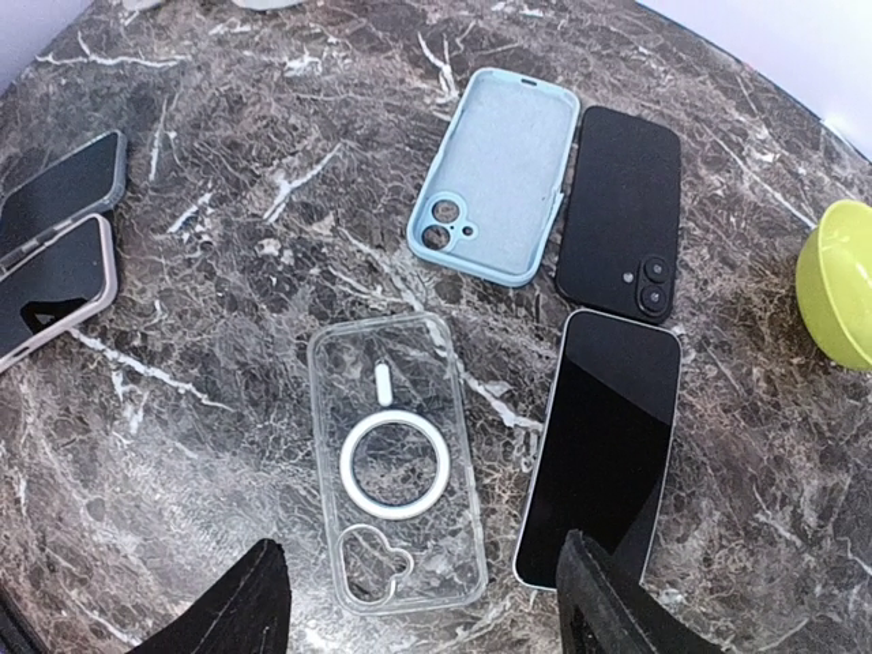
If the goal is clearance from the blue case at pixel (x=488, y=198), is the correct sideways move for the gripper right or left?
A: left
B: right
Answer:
A
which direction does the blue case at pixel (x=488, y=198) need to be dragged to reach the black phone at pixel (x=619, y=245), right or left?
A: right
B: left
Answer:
A
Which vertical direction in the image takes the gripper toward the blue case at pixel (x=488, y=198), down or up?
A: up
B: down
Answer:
A
